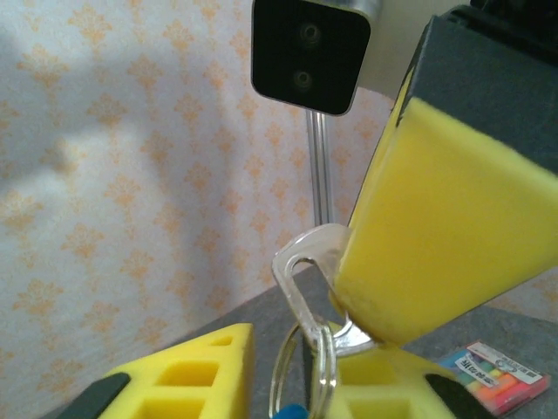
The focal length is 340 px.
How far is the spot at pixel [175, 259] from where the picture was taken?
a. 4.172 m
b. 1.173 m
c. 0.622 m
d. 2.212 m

c

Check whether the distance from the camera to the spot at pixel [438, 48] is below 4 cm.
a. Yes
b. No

b

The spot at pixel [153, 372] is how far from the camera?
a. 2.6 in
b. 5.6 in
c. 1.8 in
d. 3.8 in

a

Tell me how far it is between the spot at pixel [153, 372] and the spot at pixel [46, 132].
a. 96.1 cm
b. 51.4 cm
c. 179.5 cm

b

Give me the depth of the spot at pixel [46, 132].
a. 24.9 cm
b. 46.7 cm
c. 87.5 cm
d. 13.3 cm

b

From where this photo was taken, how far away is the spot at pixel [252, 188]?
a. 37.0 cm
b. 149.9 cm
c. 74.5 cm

c

